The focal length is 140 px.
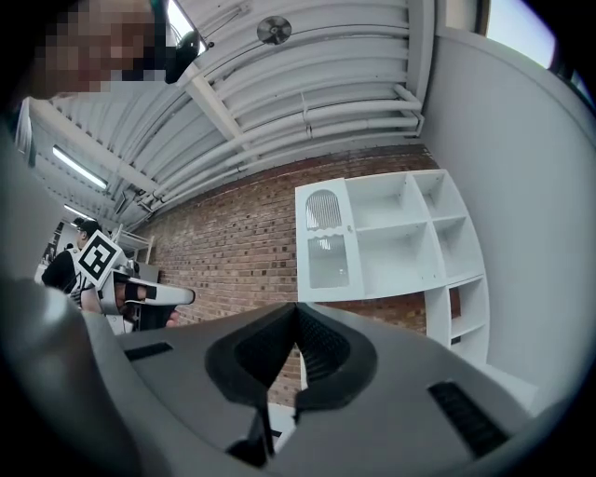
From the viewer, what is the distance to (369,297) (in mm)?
540

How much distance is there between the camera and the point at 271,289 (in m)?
1.000

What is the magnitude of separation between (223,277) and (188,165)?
1328mm

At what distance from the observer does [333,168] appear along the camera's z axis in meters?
1.209

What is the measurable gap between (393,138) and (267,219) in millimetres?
1498

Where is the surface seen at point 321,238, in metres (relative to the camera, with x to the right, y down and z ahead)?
(0.116, 0.015, 0.691)

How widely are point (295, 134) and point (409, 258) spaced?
50.88 inches

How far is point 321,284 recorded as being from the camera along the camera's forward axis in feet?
2.056

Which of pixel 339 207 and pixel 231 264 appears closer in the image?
pixel 339 207

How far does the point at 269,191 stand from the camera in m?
1.338

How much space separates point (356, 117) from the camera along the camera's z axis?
0.970 m

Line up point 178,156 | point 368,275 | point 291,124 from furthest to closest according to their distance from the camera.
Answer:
point 178,156, point 291,124, point 368,275

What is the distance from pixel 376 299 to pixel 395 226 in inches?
18.79

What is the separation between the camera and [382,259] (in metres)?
0.788

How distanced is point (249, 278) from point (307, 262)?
64.6 centimetres

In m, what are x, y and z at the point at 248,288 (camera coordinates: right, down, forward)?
(-0.403, 0.422, 1.056)

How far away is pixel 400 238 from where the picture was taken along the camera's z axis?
2.580 feet

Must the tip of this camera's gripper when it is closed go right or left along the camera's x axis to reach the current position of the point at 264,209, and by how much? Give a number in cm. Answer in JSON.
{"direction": "left", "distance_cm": 30.4}

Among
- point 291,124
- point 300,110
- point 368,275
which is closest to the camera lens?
point 368,275

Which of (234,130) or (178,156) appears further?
(178,156)

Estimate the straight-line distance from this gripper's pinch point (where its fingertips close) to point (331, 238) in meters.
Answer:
0.594

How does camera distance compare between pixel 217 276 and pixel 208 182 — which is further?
pixel 208 182

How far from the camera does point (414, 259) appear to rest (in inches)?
28.02

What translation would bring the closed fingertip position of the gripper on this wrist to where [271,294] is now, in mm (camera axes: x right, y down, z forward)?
(-192, 383, 878)

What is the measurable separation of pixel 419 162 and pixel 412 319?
4.268ft

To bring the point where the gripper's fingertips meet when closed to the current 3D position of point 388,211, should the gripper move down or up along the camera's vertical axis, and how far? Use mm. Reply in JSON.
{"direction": "up", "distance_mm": 224}

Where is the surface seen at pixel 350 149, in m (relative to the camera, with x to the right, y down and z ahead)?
(0.525, -0.868, 1.238)
